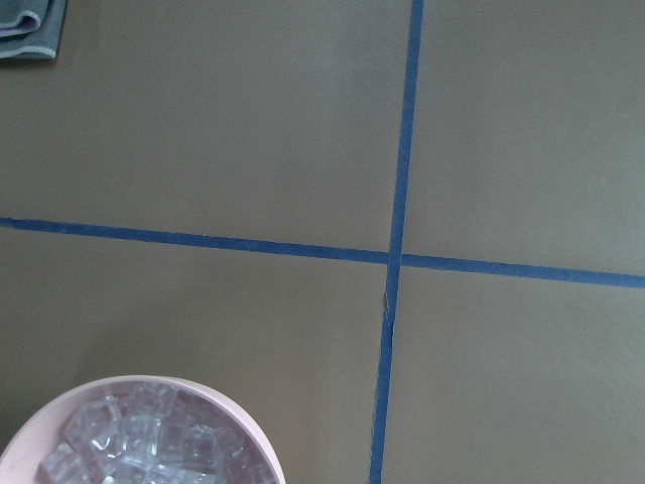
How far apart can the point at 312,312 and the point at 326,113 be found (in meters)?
0.172

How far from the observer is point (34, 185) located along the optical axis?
0.418 meters

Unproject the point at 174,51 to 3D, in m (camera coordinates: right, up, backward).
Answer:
(-0.135, 0.171, -0.421)

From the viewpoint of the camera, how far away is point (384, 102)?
15.87 inches

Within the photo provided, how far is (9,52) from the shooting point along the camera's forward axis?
1.370 ft

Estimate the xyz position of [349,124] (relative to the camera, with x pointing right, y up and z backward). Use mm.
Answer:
(22, 100, -403)

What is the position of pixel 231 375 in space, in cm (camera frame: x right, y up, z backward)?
(-7.7, -11.3, -38.9)

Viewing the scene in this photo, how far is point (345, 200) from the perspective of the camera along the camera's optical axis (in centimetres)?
39.7

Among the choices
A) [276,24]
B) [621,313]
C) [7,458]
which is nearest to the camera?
[7,458]

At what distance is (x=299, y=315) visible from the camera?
390mm

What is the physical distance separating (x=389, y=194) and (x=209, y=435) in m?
0.234

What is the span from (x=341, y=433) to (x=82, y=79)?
387mm

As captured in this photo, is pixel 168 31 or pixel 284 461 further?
pixel 168 31

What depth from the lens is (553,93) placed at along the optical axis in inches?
15.49

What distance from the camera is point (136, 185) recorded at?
411mm

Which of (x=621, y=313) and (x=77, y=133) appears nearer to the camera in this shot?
(x=621, y=313)

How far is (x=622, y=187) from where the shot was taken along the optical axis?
38.2cm

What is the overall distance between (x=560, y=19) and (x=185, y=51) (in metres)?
0.329

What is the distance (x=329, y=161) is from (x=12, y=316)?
30.8 centimetres

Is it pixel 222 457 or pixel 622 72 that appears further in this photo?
pixel 622 72

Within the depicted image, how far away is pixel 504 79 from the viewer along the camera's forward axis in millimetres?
398

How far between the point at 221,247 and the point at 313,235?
0.264ft

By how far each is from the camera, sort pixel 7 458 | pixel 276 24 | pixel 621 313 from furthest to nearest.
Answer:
pixel 276 24, pixel 621 313, pixel 7 458
